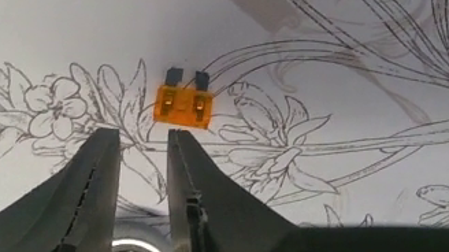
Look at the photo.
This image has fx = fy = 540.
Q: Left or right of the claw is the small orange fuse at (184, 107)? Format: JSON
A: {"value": "right"}
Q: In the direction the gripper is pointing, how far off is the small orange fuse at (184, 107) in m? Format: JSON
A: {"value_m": 0.025}
